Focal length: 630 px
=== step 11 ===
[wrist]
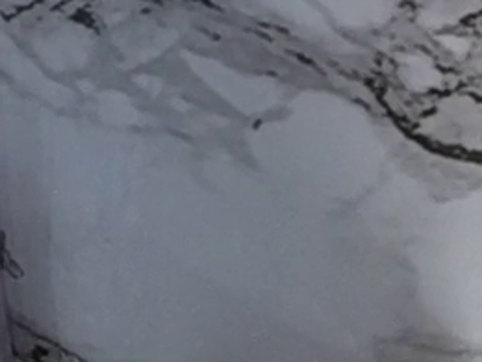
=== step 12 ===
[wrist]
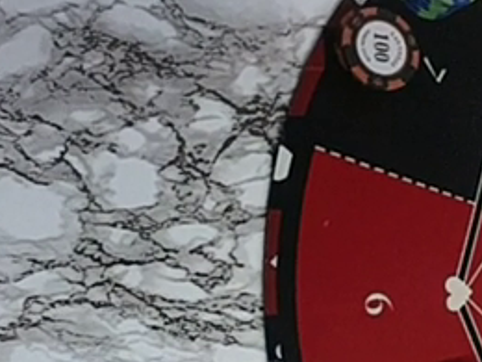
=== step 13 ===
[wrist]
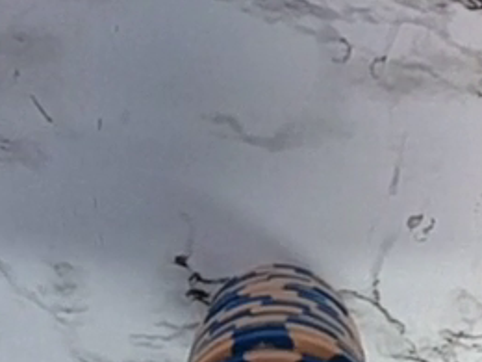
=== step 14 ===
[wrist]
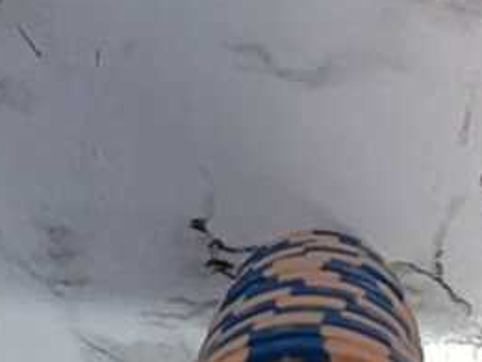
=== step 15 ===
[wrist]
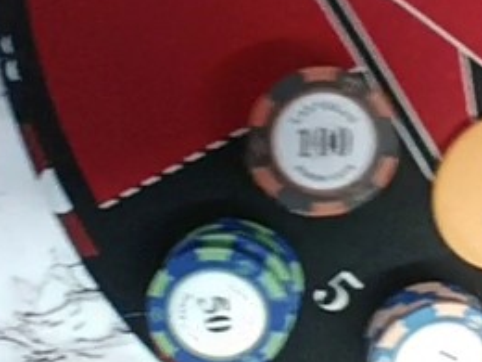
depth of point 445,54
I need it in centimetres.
17.5 centimetres.
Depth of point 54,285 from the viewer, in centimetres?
19.8 centimetres from the camera.
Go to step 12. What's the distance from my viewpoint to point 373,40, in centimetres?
Roughly 27.8 centimetres.
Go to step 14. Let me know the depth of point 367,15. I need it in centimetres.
Approximately 12.2 centimetres.
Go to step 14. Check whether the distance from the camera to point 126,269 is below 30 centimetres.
Yes.
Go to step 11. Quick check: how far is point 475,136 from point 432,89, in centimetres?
The distance is about 0.9 centimetres.
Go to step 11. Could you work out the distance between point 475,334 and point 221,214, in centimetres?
It comes to 4.2 centimetres.
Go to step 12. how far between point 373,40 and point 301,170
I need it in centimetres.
Close to 6.9 centimetres.
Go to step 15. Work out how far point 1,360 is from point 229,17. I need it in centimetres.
I get 13.9 centimetres.
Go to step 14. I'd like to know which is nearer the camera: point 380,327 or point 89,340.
Pretty sure it's point 380,327.
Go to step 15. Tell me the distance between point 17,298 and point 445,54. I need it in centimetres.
That's roughly 15.7 centimetres.
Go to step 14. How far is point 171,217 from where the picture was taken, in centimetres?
The depth is 13.8 centimetres.
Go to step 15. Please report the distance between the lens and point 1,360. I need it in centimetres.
It's 20.4 centimetres away.
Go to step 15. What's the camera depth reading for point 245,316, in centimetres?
Approximately 17.4 centimetres.
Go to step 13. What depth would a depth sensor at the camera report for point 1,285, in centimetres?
I'd say 17.2 centimetres.
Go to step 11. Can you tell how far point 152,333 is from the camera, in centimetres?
About 9.5 centimetres from the camera.
